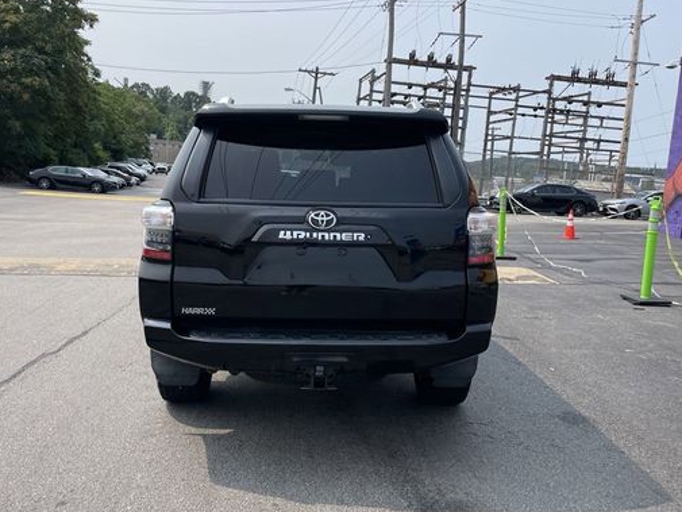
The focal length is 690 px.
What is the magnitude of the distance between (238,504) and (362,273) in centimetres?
129

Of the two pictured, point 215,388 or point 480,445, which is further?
point 215,388

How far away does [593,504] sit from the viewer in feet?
11.4

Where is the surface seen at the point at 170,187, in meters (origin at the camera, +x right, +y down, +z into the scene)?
(-0.92, -0.37, 3.71)

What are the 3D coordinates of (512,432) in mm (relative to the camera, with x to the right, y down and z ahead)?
(1084, 1118, 4371)

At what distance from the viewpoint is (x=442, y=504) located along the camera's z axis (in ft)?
11.3

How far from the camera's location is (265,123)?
12.5 feet

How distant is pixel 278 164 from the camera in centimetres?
376

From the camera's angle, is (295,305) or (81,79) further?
(81,79)

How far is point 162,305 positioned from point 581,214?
99.0 feet

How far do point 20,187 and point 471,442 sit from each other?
3885 centimetres

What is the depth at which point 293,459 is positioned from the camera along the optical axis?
3.88 meters

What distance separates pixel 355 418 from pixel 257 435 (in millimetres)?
707

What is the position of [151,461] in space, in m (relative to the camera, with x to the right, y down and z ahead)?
(-1.04, 1.13, 3.79)

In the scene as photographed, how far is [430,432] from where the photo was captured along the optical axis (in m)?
4.33

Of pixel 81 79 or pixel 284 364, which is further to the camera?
pixel 81 79

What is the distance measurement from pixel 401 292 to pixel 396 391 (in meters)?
1.74

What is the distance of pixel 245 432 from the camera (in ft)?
13.9

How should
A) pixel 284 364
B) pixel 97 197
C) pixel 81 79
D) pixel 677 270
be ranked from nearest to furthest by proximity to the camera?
1. pixel 284 364
2. pixel 677 270
3. pixel 97 197
4. pixel 81 79

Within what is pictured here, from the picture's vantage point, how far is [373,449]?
4066 millimetres

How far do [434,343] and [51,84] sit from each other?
39.0 metres

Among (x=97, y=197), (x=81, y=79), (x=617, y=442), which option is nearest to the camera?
(x=617, y=442)

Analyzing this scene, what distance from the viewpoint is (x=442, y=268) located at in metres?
3.62
